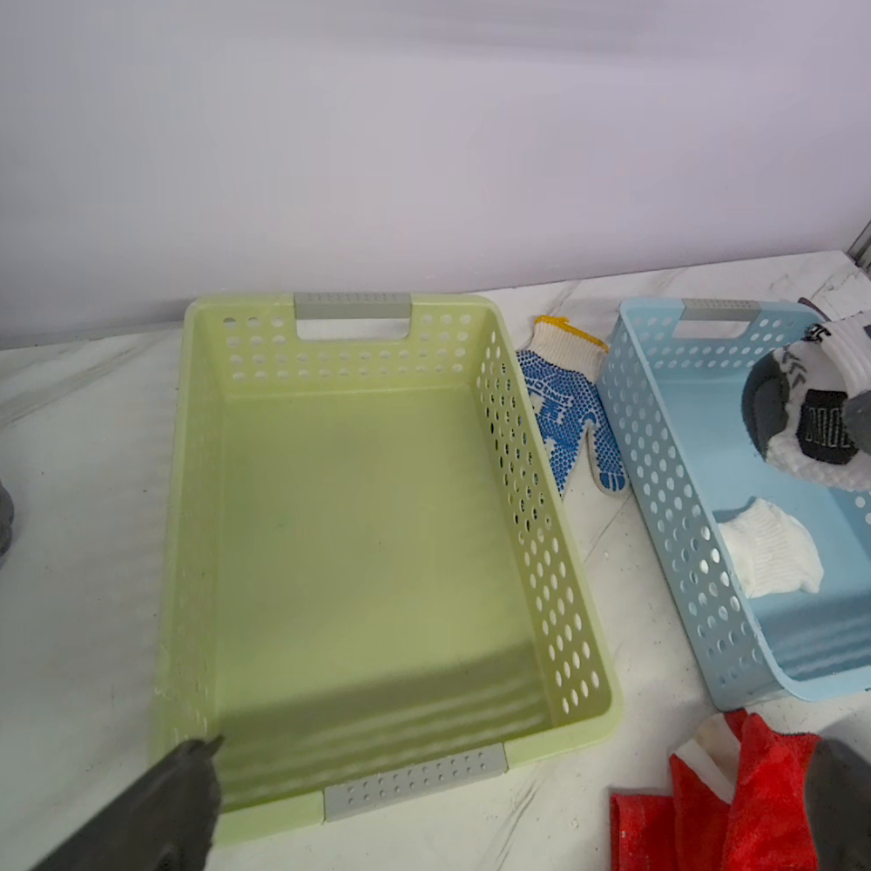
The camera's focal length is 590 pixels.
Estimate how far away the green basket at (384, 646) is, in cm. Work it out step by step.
Actual size ≈ 29.4 cm
Edge pixels: (269, 295), (406, 797)
Size in the image = √((406 - 269)² + (797 - 295)²) = 520 px
Depth = focal length · actual size / size in the image = 590 · 29.4 / 520 = 33.4 cm
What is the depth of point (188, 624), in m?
0.293
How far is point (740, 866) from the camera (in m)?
0.275
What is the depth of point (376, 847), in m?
0.304
